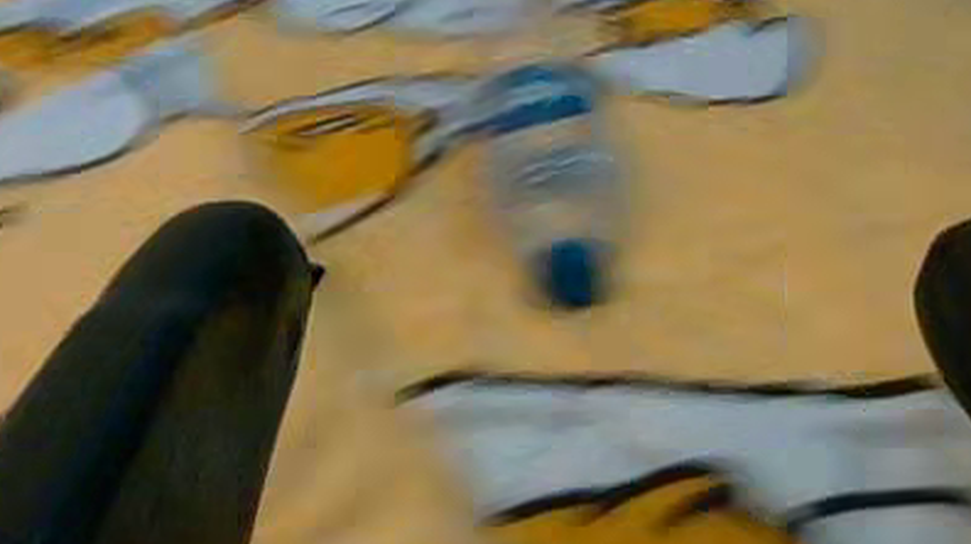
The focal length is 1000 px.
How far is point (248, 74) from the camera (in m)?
0.552
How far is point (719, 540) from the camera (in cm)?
31.7
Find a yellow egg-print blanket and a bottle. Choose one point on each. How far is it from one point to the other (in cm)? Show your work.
Yellow egg-print blanket: at (167, 8), depth ≈ 65.2 cm
Bottle: at (548, 155), depth ≈ 42.2 cm
Difference across the image ≈ 26.8 cm
Depth difference = 65.2 - 42.2 = 23.0 cm
Straight-line distance = √(difference across the image² + depth difference²) = √(26.8² + 23.0²) = 35.3 cm
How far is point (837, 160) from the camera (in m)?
0.461
